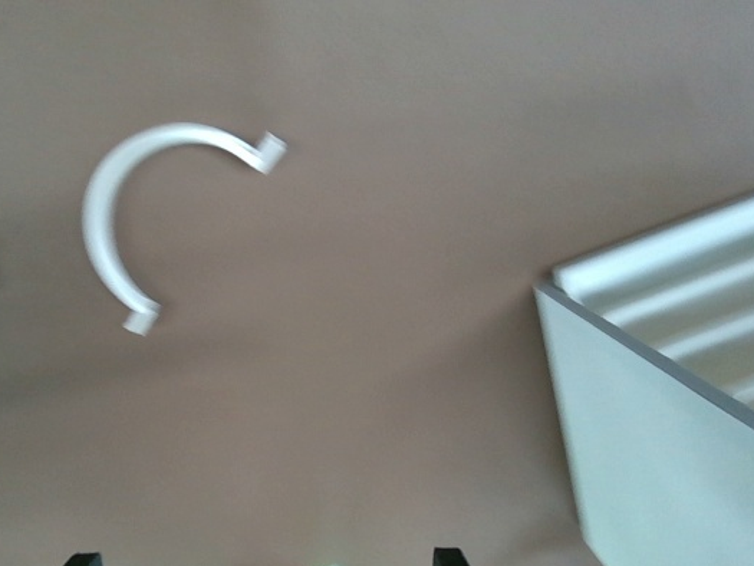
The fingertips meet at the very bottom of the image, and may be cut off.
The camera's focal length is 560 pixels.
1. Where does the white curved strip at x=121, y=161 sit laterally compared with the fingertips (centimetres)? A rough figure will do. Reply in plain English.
The lateral shift required before the jaws line up with the white curved strip at x=121, y=161 is 13 centimetres left.
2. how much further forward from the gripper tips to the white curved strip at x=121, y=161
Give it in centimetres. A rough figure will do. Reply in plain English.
Along the gripper's pointing direction, the white curved strip at x=121, y=161 lies ahead of the fingertips by 28 centimetres.
